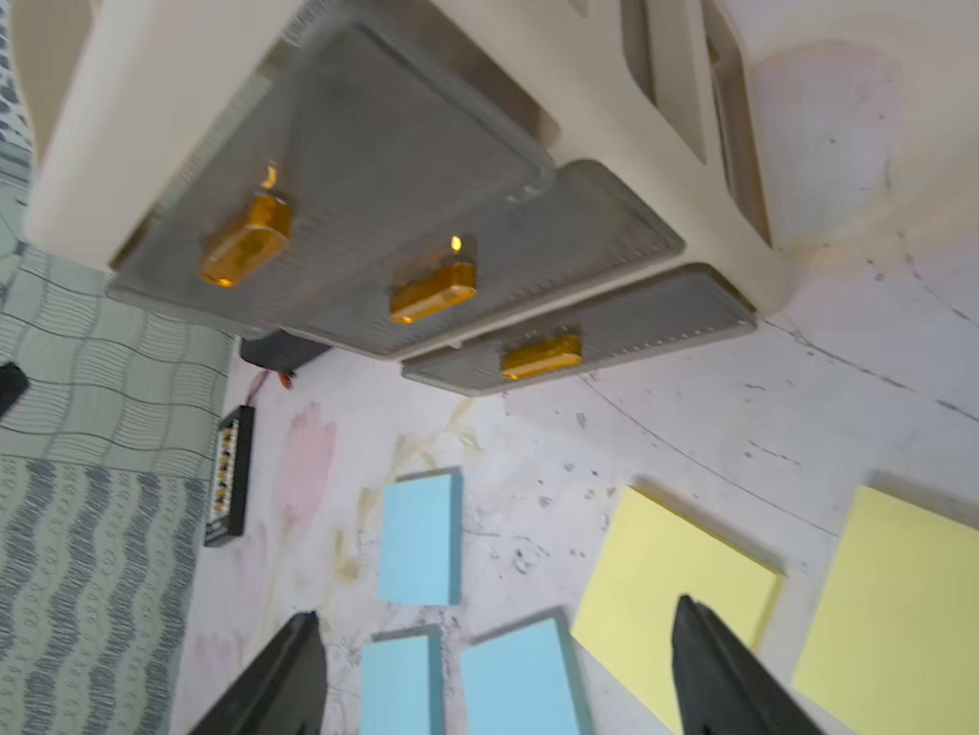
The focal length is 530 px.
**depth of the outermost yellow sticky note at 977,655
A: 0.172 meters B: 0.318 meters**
A

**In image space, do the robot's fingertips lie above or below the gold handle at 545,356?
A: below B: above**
A

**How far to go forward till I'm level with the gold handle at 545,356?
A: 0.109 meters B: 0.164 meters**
B

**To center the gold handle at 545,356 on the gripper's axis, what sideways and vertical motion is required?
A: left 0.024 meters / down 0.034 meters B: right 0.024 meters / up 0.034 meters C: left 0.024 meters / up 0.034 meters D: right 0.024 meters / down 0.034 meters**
D

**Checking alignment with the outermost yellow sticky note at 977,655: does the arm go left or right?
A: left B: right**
B

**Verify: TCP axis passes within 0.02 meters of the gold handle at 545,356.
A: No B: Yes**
A

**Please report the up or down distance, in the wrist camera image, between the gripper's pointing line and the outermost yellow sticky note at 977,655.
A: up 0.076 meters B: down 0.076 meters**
B

